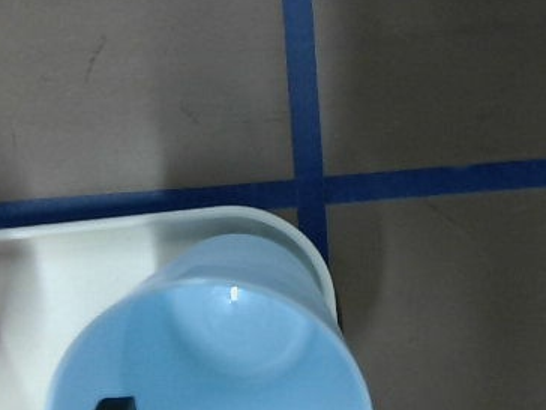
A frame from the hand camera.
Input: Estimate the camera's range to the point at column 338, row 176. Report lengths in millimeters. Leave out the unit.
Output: 215
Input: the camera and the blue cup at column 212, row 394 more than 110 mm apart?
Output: yes
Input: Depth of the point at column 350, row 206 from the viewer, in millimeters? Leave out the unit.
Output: 216
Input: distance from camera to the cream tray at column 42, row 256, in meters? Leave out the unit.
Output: 0.222
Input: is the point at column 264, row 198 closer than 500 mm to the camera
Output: yes
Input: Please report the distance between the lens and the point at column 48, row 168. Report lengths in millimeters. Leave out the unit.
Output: 217
